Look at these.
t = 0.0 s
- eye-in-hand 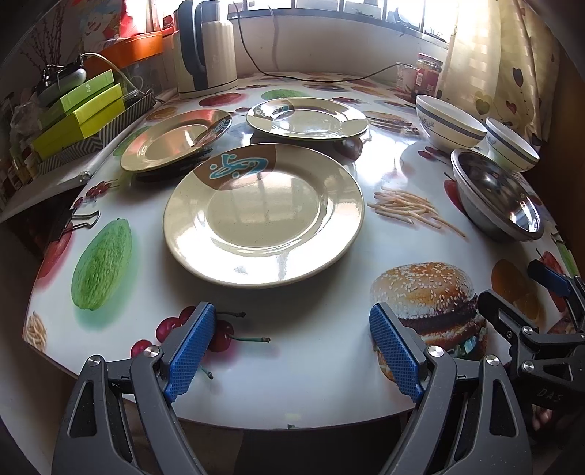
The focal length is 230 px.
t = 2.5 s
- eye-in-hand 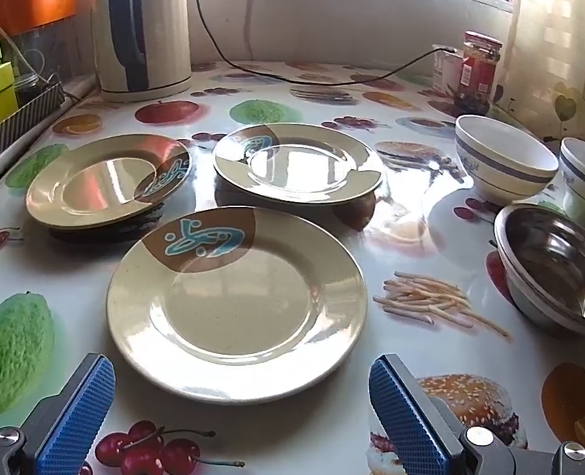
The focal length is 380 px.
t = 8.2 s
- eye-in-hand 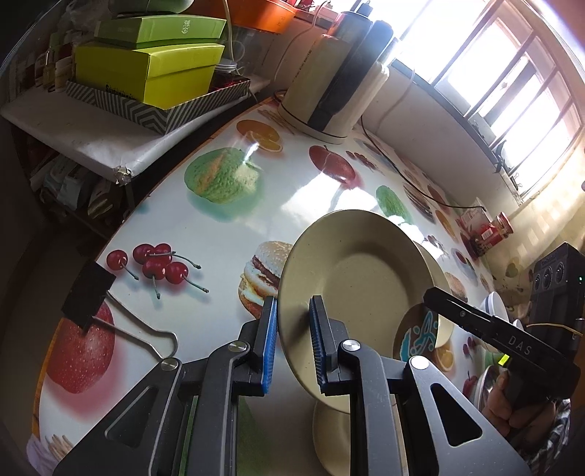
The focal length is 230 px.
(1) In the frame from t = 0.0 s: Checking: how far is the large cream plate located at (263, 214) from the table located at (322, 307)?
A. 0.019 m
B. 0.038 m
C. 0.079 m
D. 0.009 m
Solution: C
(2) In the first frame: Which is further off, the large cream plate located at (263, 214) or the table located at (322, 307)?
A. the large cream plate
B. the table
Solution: A
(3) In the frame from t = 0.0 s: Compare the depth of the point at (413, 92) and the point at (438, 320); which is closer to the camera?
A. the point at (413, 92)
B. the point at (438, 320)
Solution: B
